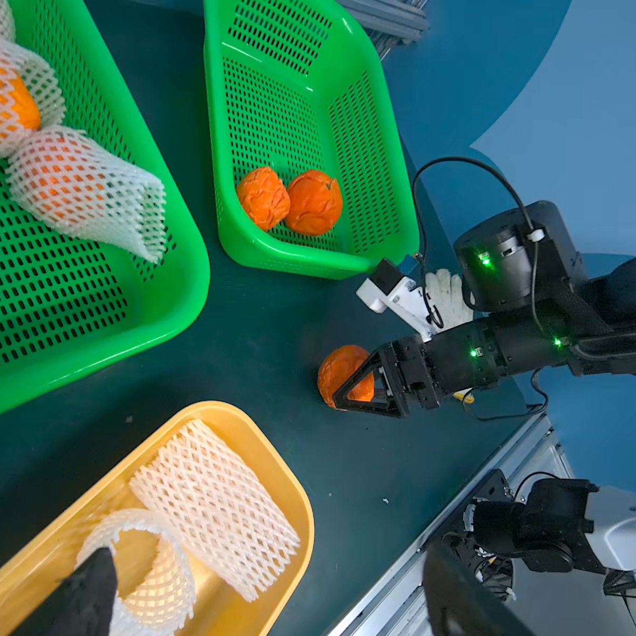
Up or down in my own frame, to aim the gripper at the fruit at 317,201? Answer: Up
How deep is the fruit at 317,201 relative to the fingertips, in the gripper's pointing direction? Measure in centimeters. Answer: 38.8 centimeters
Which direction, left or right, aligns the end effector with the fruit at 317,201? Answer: Right
